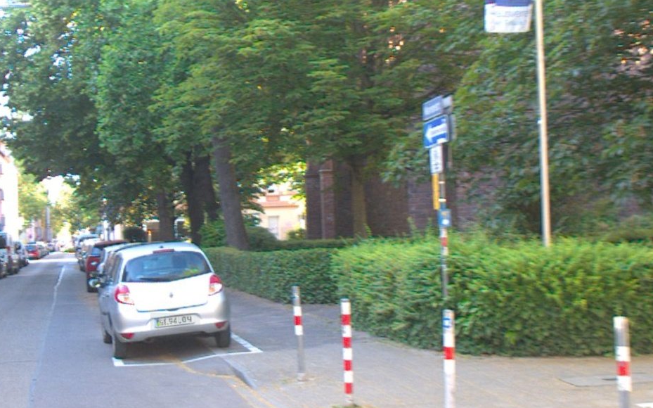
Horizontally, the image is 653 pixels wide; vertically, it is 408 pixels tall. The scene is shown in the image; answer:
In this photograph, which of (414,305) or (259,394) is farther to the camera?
(414,305)

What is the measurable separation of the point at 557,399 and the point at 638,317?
10.3 feet

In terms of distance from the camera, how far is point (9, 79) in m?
51.4

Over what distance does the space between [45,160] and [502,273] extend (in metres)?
43.3

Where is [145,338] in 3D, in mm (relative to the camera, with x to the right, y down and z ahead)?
(-2504, 1770, 15582)

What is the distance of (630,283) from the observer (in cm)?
1310

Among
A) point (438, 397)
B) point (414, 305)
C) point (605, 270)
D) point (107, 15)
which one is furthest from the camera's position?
point (107, 15)

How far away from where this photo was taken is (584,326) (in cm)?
1307

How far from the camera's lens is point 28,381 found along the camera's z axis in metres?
12.8

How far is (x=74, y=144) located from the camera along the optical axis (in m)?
52.2

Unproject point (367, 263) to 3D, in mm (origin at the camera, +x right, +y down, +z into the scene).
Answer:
(575, 809, 16432)

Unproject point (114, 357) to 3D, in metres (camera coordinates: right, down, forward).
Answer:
(-2.94, 2.03, 15.53)

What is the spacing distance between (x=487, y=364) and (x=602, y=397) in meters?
2.03

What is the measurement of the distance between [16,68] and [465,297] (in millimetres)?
40930

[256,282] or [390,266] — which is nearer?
[390,266]

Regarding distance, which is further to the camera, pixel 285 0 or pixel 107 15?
pixel 107 15

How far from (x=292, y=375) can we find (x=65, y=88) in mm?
34387

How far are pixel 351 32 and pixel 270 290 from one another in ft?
23.1

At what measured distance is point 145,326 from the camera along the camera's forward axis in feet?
50.4

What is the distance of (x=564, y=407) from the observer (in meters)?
10.1

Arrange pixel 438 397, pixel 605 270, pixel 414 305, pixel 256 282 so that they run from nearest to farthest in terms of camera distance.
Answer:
pixel 438 397, pixel 605 270, pixel 414 305, pixel 256 282

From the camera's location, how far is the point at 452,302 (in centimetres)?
1363

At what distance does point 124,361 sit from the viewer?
49.2 ft
